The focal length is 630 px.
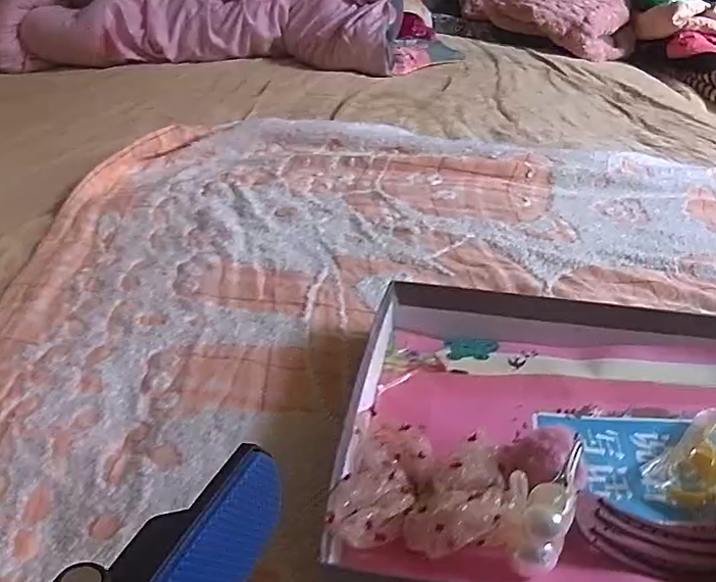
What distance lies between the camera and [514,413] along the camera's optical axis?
13.93 inches

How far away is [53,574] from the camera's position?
25.1 cm

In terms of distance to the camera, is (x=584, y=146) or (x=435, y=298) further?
(x=584, y=146)

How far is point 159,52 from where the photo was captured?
1.222 metres

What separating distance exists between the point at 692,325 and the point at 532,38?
4.699ft

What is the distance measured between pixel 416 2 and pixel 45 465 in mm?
1773

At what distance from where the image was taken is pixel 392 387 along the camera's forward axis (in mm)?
373

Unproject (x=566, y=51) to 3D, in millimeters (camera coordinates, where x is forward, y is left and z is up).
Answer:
(1537, -535, 649)

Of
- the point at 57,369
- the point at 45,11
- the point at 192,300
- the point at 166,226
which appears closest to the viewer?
the point at 57,369

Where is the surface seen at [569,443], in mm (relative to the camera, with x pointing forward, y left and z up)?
(286, -100, -75)

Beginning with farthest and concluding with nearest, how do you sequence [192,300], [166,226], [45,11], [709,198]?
1. [45,11]
2. [709,198]
3. [166,226]
4. [192,300]

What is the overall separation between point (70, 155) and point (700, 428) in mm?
756

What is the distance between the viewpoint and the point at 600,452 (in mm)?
317

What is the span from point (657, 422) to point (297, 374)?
0.724 feet

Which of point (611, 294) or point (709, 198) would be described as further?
point (709, 198)

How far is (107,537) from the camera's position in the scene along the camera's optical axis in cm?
27.1

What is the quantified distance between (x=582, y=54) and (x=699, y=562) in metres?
1.513

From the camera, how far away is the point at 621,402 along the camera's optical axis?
14.22 inches

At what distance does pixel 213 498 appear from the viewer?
0.321ft

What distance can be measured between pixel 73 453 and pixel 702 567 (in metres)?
0.326

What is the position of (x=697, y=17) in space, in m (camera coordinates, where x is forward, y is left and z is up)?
(1.384, -0.865, 0.744)

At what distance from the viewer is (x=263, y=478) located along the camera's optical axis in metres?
0.113
